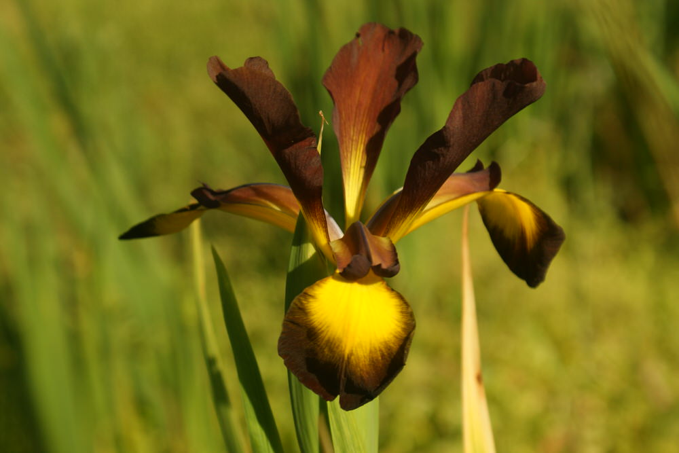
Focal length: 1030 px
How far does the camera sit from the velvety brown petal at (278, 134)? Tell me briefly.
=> Close to 26.2 centimeters.
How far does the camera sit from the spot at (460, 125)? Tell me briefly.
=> Close to 26.3 centimeters.
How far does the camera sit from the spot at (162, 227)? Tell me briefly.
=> Close to 29.8 centimeters.
